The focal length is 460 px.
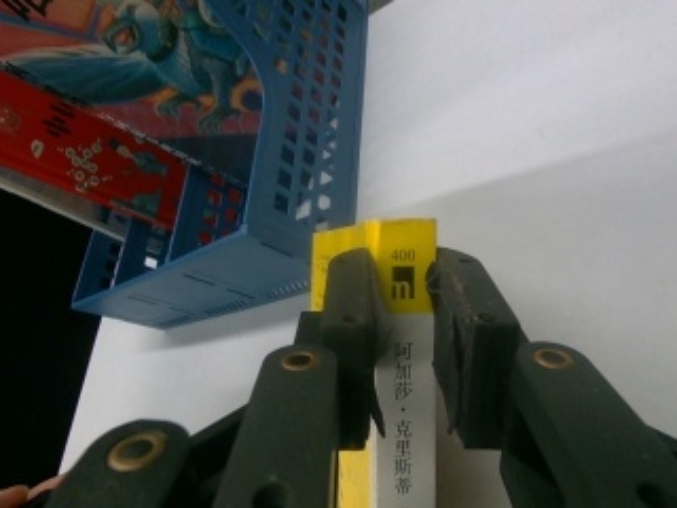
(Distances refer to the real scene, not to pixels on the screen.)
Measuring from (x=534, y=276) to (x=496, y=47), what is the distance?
0.160 m

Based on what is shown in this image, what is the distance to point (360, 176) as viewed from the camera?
342mm

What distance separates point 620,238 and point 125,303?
35.5 centimetres

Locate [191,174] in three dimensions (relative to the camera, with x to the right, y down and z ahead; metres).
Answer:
(-0.105, -0.057, 0.335)

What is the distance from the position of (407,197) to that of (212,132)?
0.146 m

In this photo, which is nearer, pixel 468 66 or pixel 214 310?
pixel 468 66

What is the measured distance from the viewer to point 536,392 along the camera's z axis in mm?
62

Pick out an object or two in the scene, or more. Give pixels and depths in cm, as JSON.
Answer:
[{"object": "yellow book", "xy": [403, 274], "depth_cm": 10.4}]

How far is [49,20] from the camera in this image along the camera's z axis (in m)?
0.270

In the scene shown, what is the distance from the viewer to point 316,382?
67mm

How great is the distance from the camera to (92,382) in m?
0.541

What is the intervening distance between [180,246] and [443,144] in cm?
18.8

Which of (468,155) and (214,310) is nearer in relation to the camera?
(468,155)

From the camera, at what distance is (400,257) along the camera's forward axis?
104 mm

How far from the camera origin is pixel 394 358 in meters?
0.100

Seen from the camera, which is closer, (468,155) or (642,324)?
(642,324)

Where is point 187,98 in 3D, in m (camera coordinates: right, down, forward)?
(-0.103, -0.106, 0.319)

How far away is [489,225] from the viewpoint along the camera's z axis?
0.835 ft
